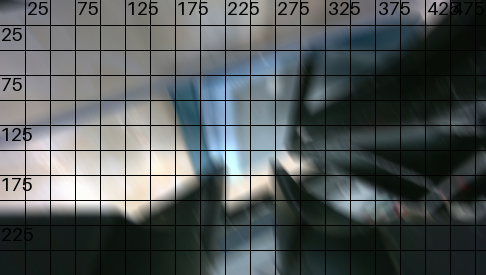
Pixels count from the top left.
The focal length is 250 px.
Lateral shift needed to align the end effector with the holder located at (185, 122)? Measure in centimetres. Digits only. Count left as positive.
3.5
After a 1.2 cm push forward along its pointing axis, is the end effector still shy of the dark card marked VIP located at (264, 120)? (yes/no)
yes
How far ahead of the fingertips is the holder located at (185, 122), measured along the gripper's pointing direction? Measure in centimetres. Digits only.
1.6
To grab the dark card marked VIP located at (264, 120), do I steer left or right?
right
